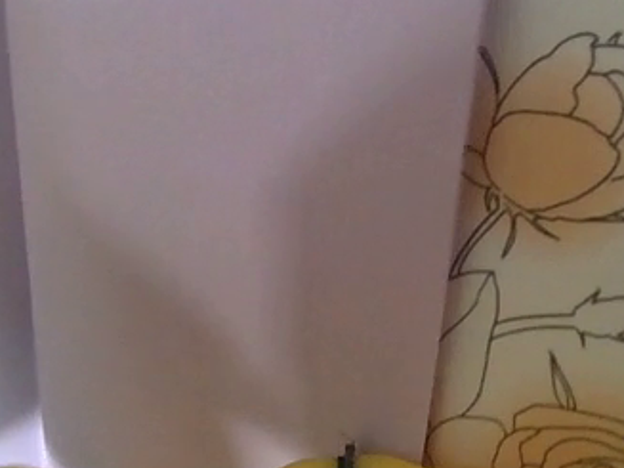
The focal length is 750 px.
Query: Work out how far the sheet seen at (237, 130) is from the camera's viewpoint.
A: 6cm
B: 10cm
Result: B
Query: Identify the one closer to the camera: the spot at (340, 128) or the spot at (241, 363).
A: the spot at (241, 363)
B: the spot at (340, 128)
Result: B
Query: Does the spot at (352, 94) lie farther from the camera than the spot at (84, 65)?
A: No
B: Yes
Result: A
Query: The spot at (457, 134) vs the spot at (63, 25), which is nearer the lens?
A: the spot at (63, 25)
B: the spot at (457, 134)
Result: B
Query: Using depth, how far is the spot at (352, 94) from the sheet seen at (237, 130) in cm? A rough figure will do.
Result: 2cm
Query: Estimate the distance between the camera and the spot at (609, 274).
A: 7cm
B: 13cm
Result: A
